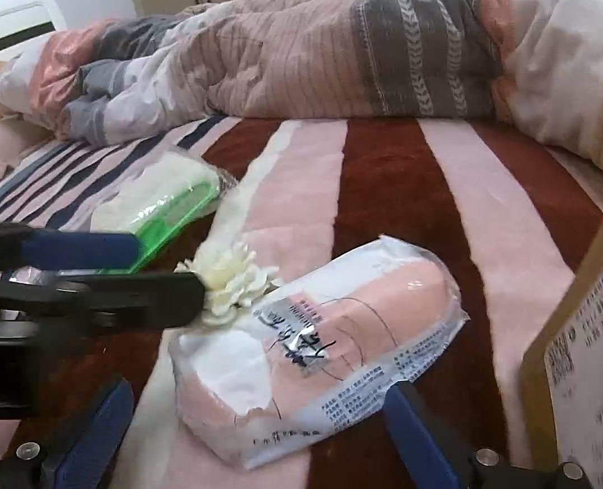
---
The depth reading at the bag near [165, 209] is 7.9 inches.
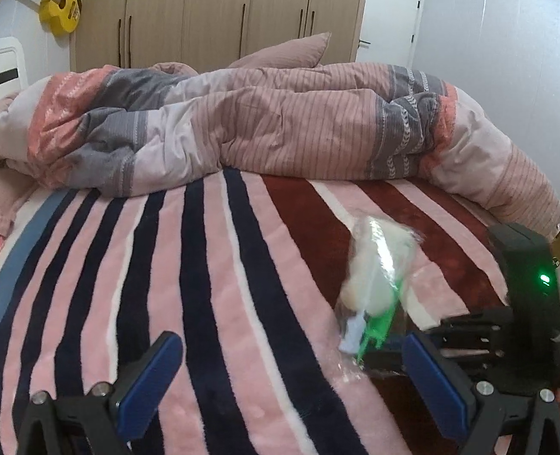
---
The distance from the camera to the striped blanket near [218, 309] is 9.1 inches.
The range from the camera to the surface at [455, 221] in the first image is 7.4 inches.
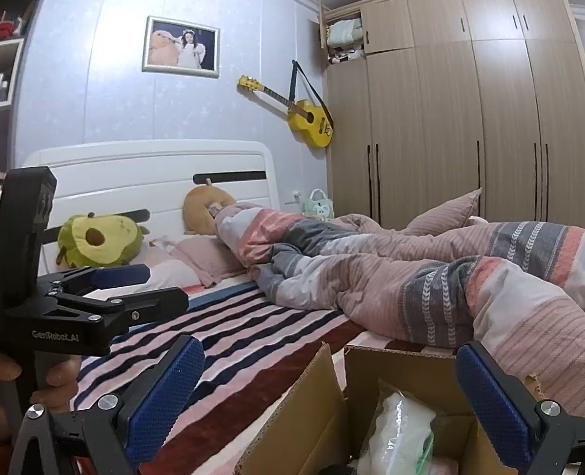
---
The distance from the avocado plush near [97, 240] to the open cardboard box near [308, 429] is 41.3 inches.
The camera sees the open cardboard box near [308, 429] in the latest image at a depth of 8.1 inches.
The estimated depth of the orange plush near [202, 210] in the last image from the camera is 56.3 inches.
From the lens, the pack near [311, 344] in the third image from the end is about 4.5 inches away.
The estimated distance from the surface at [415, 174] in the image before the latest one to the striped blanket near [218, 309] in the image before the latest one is 18.7 inches.
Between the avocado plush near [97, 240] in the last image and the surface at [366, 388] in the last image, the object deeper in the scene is the avocado plush near [97, 240] in the last image.
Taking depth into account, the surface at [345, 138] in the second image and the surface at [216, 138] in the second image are 9.0 inches apart.
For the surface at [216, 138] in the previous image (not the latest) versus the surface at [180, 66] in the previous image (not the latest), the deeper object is the surface at [180, 66] in the previous image (not the latest).
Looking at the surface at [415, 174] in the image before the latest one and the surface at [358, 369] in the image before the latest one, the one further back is the surface at [415, 174] in the image before the latest one.
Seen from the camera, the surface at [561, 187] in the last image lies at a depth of 52.7 inches.
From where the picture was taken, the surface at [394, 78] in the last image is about 77.9 inches away.
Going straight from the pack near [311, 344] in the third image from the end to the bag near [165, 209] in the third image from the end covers 5.3 inches.
